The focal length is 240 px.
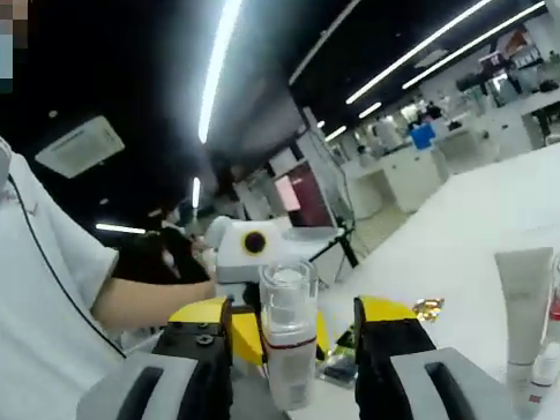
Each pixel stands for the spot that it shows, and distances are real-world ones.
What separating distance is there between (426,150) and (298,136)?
7.473 feet

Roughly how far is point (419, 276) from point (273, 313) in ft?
1.68

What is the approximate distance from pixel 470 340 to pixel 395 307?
31.9 cm

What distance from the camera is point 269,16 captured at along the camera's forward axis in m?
2.07

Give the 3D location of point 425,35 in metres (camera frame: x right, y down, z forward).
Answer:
(2.614, -3.135, 2.993)

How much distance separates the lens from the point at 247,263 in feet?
0.80

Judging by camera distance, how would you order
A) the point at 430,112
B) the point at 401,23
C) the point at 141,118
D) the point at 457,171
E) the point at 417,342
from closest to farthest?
the point at 417,342 → the point at 457,171 → the point at 141,118 → the point at 401,23 → the point at 430,112

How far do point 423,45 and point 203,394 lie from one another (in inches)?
206.71

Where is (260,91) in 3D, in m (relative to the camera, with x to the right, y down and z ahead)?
(-0.060, -0.343, 0.653)

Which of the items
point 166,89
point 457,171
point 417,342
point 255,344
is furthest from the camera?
point 166,89

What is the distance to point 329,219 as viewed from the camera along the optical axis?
2.419 ft

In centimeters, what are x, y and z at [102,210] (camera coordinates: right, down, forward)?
(-363.0, 8.3, 404.3)

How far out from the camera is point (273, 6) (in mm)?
1925

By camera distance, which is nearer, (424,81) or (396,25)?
(396,25)

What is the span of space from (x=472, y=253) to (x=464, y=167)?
1.64 m

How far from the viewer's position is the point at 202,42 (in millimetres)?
1842

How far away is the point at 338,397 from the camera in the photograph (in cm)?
29.5

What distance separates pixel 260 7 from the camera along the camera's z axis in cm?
189.8

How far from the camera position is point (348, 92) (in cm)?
454.5

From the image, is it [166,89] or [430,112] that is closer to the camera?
[166,89]

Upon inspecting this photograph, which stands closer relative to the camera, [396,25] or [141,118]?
[141,118]

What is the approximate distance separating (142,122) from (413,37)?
14.976ft

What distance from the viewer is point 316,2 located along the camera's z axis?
198.8 centimetres
